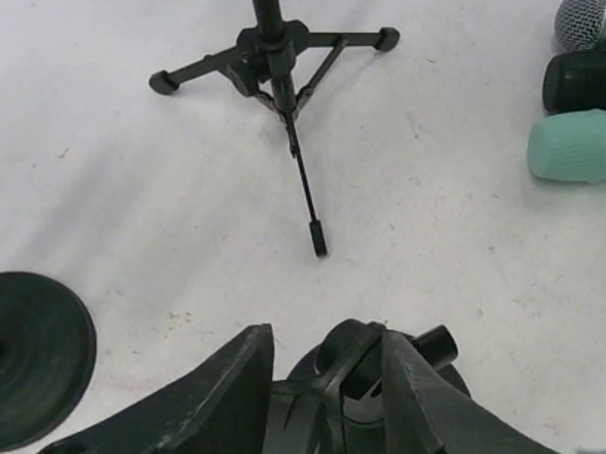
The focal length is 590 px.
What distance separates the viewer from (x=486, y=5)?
0.447 m

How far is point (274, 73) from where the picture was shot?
0.340 m

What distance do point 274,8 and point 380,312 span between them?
0.182 m

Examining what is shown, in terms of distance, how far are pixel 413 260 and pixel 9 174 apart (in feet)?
0.936

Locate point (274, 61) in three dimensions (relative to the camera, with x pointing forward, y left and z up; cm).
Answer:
(33.9, 1.6, 9.2)

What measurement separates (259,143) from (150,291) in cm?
12.5

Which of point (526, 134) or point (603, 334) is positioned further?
point (526, 134)

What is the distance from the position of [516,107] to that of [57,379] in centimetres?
34.6

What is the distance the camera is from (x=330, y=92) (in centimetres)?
42.7

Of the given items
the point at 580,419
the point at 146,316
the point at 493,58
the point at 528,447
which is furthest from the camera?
the point at 493,58

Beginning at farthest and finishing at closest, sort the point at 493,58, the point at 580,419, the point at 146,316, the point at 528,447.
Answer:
the point at 493,58 → the point at 146,316 → the point at 580,419 → the point at 528,447

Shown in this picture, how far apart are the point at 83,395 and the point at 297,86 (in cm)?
25.2

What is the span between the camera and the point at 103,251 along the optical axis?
0.391 m

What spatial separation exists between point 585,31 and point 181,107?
282 millimetres

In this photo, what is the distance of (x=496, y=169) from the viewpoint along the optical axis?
388 millimetres

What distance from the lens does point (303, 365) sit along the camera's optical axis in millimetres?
338

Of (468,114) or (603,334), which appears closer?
(603,334)

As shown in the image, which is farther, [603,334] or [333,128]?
[333,128]

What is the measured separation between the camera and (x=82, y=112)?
0.440 m

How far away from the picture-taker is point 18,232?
1.322 ft

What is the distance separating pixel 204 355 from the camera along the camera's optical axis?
35.5cm

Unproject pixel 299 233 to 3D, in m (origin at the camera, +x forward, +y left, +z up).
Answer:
(0.382, 0.002, -0.005)

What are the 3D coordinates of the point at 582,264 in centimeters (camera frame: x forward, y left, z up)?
(35.4, -17.6, -2.4)
